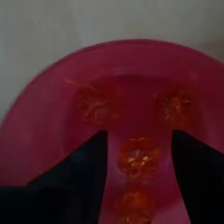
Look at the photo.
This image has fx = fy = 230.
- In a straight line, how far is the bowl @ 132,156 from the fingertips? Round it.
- 0.03 m
